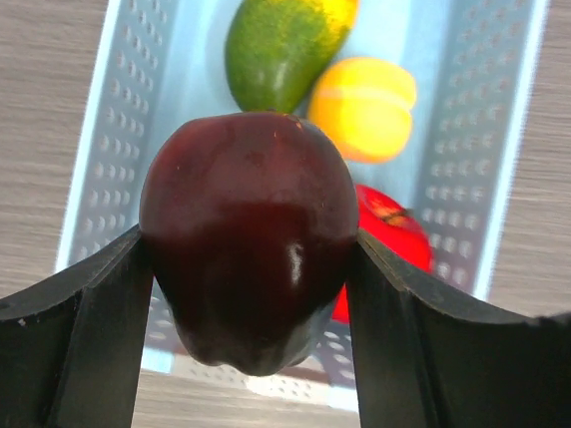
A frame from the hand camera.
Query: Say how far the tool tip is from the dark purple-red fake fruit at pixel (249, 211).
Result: about 4.7 centimetres
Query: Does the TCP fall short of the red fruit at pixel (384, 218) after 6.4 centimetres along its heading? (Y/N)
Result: N
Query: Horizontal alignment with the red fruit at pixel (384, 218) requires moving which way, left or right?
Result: right
